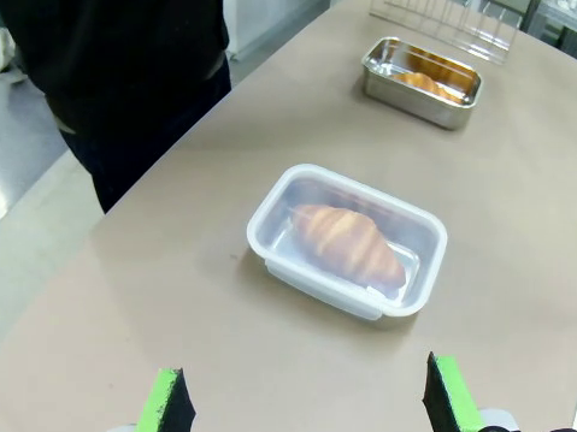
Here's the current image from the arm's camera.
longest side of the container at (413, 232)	19.9 cm
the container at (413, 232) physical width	13.4 cm
